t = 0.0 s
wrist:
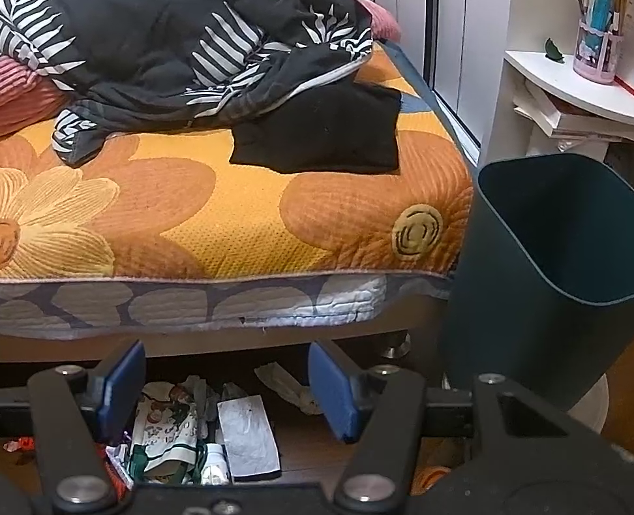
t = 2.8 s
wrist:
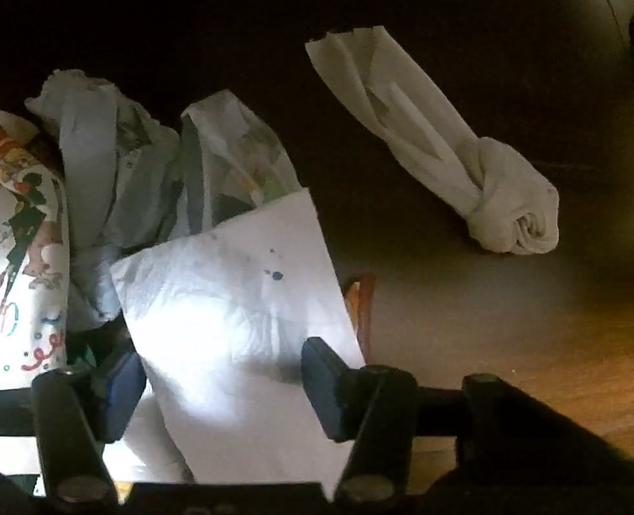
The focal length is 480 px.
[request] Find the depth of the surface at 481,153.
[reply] 8.2 inches
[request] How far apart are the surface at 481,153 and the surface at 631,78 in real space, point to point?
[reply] 5.8 inches
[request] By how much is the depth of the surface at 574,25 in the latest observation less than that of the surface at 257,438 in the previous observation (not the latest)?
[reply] 17.8 inches
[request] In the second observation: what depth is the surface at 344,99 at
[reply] 8.9 inches
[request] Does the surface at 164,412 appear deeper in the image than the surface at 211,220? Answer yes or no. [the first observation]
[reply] Yes
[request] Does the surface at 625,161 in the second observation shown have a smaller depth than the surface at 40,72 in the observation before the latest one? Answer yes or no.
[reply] Yes
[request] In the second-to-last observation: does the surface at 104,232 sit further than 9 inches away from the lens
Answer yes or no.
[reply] Yes
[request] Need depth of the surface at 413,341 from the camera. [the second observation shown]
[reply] 8.7 inches
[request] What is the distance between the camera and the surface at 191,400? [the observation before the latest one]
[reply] 28.6 inches
